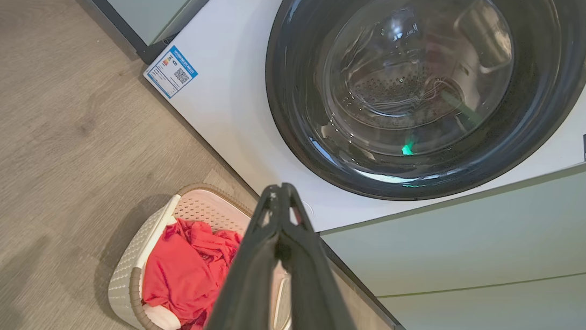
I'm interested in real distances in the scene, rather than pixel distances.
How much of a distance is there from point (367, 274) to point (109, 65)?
955 mm

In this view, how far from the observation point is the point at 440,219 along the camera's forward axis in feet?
2.162

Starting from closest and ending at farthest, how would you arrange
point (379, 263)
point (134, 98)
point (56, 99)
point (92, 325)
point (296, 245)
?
point (296, 245), point (92, 325), point (56, 99), point (134, 98), point (379, 263)

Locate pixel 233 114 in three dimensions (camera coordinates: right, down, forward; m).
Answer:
(-0.132, -0.110, 0.573)

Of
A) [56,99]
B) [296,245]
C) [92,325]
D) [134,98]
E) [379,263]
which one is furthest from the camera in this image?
[379,263]

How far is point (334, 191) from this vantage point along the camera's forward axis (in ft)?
2.130

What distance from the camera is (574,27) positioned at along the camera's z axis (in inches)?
12.28

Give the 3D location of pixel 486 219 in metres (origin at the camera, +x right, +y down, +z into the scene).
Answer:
(0.459, 0.130, 0.626)

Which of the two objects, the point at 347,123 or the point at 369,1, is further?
the point at 347,123

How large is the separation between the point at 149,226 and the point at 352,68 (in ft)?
1.367

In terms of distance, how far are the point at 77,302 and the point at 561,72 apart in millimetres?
767

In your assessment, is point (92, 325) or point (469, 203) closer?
point (92, 325)

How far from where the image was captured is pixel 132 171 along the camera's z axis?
505mm

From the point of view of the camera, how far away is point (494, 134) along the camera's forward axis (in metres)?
0.443

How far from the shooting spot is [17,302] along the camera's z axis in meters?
0.320

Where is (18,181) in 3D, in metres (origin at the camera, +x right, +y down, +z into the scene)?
(-0.403, 0.025, 0.361)

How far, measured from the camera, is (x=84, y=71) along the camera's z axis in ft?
1.615

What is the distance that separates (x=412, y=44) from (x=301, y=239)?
17.48 inches

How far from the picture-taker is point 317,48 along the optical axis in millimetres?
440

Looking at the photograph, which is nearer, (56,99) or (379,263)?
(56,99)

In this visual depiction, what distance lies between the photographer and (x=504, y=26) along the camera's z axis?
35.5cm

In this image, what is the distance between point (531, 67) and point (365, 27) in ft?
0.805

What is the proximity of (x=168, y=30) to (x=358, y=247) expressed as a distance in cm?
74.7
